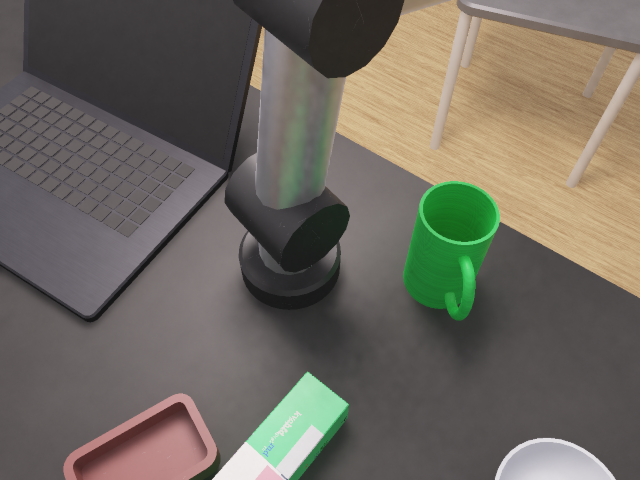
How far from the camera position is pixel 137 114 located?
2.238ft

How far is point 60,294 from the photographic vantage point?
56.0cm

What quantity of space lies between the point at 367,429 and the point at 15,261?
0.386m

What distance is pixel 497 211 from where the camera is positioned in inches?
19.40

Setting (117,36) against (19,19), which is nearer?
(117,36)

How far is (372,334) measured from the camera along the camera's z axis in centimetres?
55.1

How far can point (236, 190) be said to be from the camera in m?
0.494

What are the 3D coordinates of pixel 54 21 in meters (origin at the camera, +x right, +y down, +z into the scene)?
(-0.320, -0.264, 0.693)

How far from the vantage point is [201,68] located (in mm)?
619

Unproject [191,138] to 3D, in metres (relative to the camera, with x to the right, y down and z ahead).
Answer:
(-0.147, -0.116, 0.657)

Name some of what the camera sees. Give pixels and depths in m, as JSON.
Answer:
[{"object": "tray", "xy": [150, 447], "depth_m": 0.488}]

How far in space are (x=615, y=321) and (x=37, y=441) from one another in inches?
21.35

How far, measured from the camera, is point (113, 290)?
56.3 cm

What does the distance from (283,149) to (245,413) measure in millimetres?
239

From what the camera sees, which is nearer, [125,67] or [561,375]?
[561,375]

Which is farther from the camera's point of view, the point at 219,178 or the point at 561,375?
the point at 219,178

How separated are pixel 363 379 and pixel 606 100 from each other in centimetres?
157.2

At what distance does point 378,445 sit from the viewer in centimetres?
49.2
